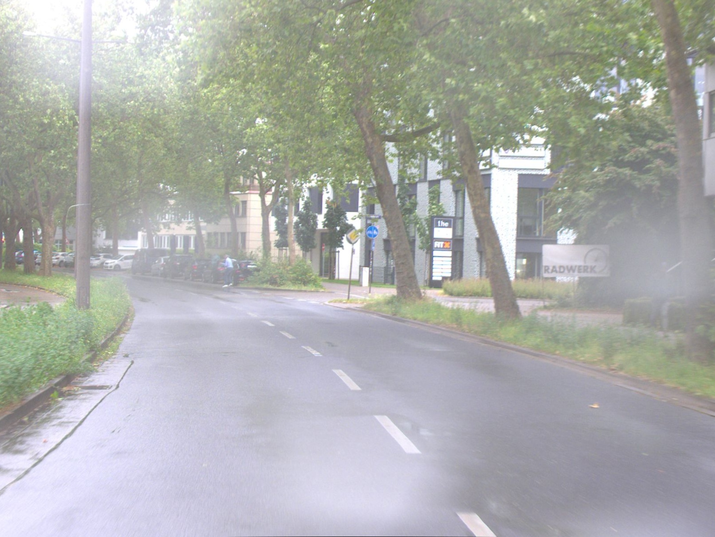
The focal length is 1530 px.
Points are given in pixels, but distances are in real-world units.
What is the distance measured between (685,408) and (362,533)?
30.1 ft

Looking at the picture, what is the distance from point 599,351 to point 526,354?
1.92m

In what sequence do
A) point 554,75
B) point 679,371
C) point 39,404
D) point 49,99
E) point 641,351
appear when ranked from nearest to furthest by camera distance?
point 39,404
point 679,371
point 641,351
point 554,75
point 49,99

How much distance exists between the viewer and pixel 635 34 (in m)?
29.4

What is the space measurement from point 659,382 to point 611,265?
38.2 metres

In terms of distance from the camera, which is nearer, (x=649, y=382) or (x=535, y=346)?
(x=649, y=382)

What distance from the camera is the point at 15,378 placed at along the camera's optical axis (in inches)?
547

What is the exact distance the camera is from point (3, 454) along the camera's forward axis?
39.7ft

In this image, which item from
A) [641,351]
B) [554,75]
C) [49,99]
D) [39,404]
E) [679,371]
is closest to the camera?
[39,404]

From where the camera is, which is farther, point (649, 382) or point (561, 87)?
point (561, 87)

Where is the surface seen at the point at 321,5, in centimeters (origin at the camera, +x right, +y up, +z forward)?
(-83, 605, 3552)

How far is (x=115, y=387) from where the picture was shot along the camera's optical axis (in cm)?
1907

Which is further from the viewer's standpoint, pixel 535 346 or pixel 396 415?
pixel 535 346

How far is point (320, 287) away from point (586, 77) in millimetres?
41022

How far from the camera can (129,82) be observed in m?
76.7

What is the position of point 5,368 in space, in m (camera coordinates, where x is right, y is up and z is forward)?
(-3.11, -0.87, 13.51)

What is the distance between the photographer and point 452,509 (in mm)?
9705

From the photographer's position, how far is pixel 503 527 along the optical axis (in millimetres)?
9093

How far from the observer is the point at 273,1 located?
96.1 ft

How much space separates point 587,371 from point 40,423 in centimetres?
992

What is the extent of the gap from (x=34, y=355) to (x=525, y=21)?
18.0 m

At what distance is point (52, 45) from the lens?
70707mm

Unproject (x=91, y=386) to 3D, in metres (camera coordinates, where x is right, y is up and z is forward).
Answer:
(-3.31, -1.46, 19.06)
